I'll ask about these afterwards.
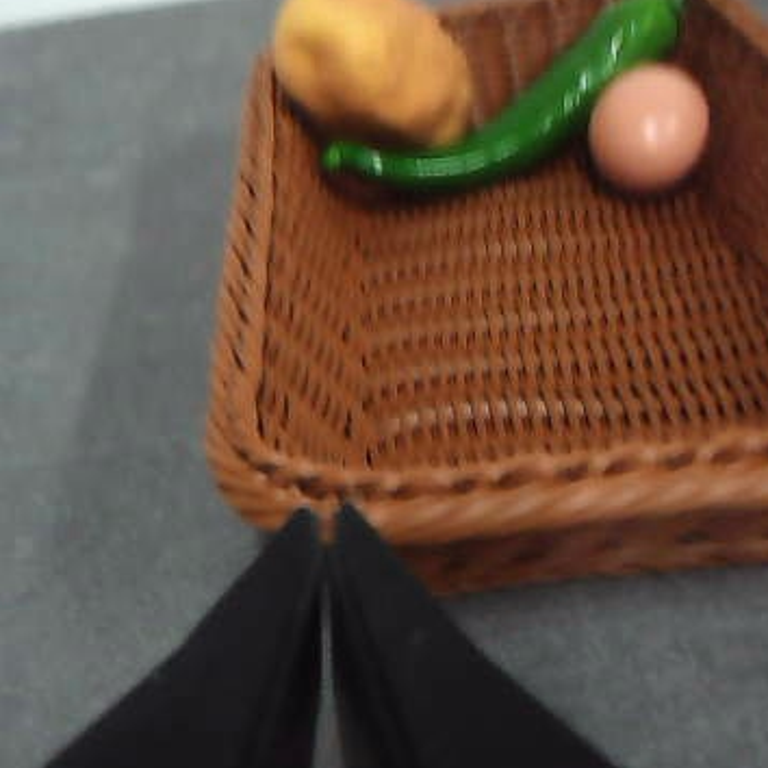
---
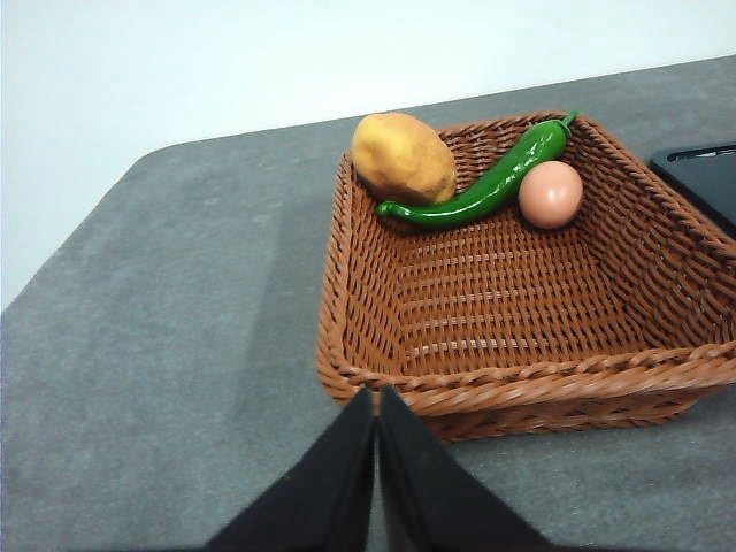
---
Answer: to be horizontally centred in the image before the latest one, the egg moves left.
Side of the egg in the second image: right.
